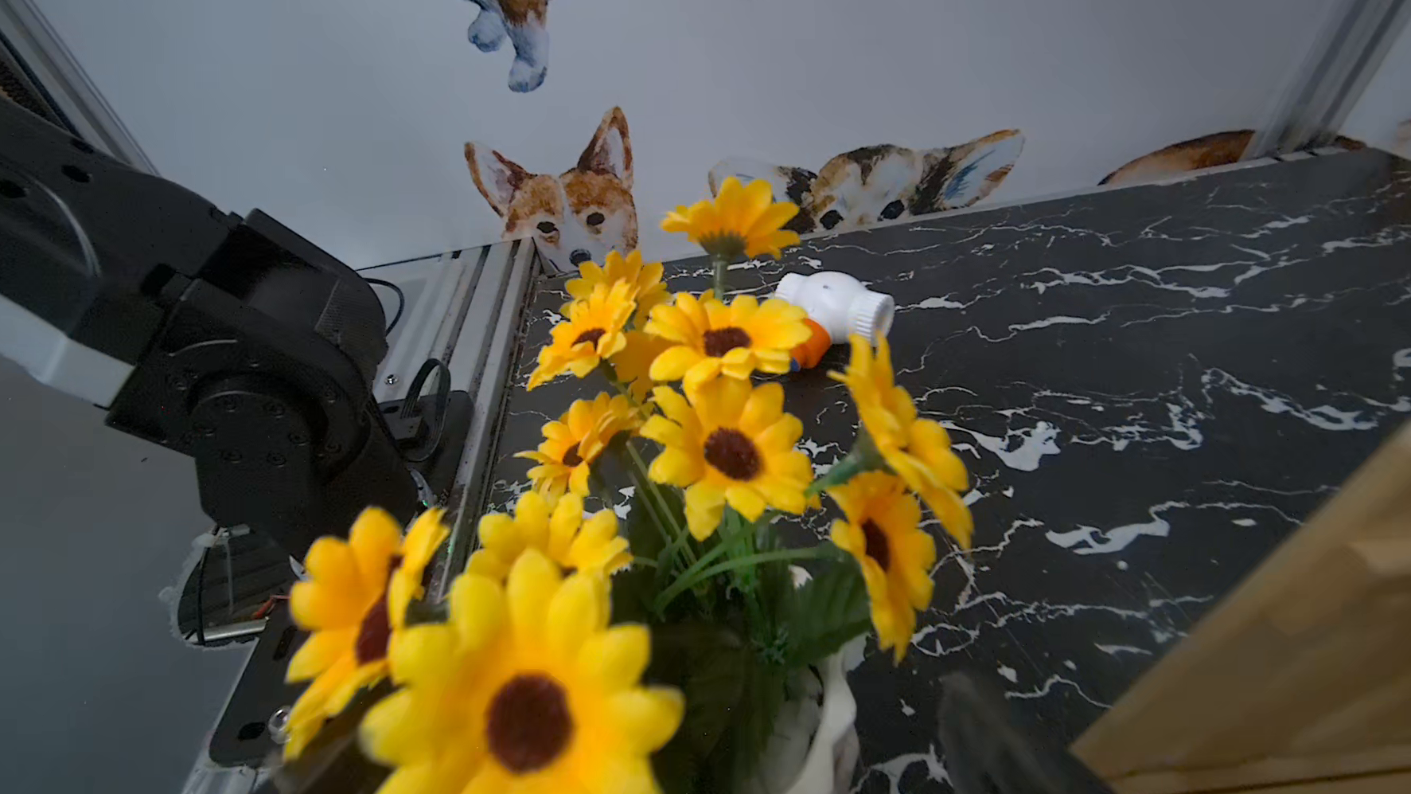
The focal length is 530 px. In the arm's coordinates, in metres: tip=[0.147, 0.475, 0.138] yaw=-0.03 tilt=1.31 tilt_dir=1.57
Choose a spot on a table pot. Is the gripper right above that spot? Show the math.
Table pot: pixel (784, 770)
Going straight down, the gripper lands at: (707, 790)
Error right in the picture ≈ 0.019 m
Error up in the picture ≈ 0.004 m
Picture right, in the arm's axes = (cos(yaw), sin(yaw)) = (cos(-0.03), sin(-0.03)) = (1.000, -0.030)
Picture up, in the arm's axes = (-sin(yaw), cos(yaw)) = (0.030, 1.000)
Move = error right × picture right + error up × picture up = 0.019 × (1.000, -0.030) + 0.004 × (0.030, 1.000) = (0.019, 0.003) m
Goal = tip + move = (0.147, 0.475) + (0.019, 0.003) = (0.166, 0.478) m
Length of the move = √(0.019² + 0.003²) = 0.019 m
Lined up (within 0.02 m)? 0.019 < 0.02, so yes
